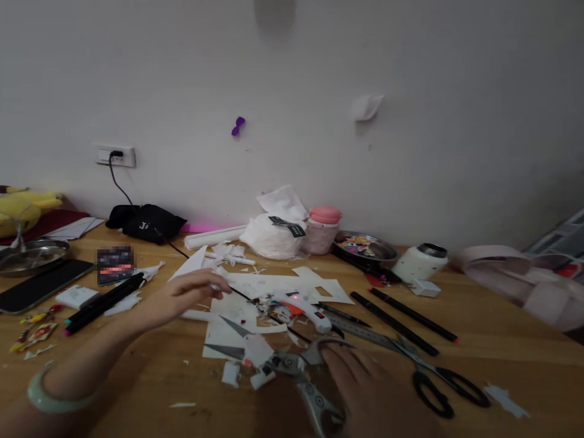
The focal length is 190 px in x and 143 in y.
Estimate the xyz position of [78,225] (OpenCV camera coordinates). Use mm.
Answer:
(-653, 26, 442)

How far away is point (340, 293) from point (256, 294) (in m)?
0.19

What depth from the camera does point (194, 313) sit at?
314mm

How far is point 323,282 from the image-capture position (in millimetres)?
496

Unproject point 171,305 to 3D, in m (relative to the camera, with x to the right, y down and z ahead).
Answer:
(-0.127, 0.124, 0.180)

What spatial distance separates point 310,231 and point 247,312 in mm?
300

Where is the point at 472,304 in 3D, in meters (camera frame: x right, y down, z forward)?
(0.388, 0.257, 0.573)

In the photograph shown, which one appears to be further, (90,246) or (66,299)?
(90,246)

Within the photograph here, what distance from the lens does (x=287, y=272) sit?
49.8 centimetres

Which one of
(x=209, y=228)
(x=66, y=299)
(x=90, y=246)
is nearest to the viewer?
(x=66, y=299)

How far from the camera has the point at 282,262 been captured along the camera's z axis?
1.737ft

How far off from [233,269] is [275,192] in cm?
32.0

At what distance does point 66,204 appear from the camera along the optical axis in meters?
0.45

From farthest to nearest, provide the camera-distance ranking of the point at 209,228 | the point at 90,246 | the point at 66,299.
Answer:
the point at 209,228
the point at 90,246
the point at 66,299

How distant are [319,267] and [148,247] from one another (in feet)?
1.53

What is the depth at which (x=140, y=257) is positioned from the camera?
0.40m

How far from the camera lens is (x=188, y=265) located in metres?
0.39

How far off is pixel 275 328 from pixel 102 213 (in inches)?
26.47

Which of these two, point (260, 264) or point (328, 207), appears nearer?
point (260, 264)

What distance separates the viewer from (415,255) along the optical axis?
568 millimetres

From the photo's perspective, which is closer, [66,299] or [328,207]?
[66,299]

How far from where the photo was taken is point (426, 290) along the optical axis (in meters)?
0.55

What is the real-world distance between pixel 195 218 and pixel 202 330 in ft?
1.35
